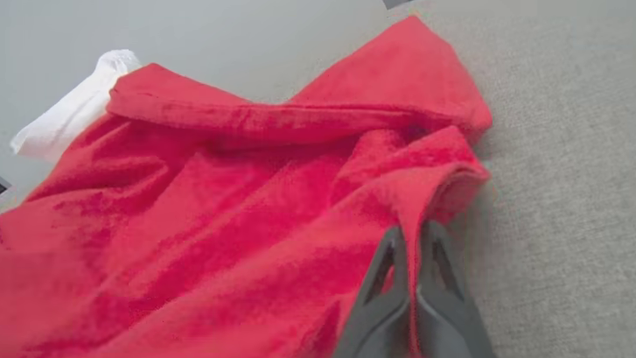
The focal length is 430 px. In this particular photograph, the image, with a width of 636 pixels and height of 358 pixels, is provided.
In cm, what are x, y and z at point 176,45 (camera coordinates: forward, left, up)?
(74.9, 22.4, 21.7)

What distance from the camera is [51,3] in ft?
2.407

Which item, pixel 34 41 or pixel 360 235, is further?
pixel 34 41

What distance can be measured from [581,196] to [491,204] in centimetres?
3.2

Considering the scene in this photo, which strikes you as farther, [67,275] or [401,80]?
[67,275]

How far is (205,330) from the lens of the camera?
0.152 m

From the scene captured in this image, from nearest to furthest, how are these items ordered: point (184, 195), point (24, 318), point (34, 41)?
1. point (24, 318)
2. point (184, 195)
3. point (34, 41)

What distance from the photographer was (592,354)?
0.342 ft

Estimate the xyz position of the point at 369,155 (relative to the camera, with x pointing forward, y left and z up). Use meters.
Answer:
(0.160, -0.019, 0.009)

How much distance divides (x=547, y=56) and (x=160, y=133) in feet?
0.720

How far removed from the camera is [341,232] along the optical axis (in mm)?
138

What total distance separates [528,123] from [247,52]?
0.624 meters

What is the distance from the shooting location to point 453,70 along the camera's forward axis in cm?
18.4

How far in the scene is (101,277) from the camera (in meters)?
0.221

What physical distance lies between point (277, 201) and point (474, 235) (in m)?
0.085

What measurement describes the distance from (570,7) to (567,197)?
0.463 feet

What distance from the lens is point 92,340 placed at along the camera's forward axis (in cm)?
19.5

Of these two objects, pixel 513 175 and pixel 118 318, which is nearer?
pixel 513 175

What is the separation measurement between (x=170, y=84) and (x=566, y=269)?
0.227m

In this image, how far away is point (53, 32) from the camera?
2.536ft

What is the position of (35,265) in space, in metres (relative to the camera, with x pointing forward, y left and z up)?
(0.224, 0.126, -0.039)

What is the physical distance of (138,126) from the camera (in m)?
0.276

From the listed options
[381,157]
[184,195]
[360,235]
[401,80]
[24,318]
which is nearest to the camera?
[360,235]
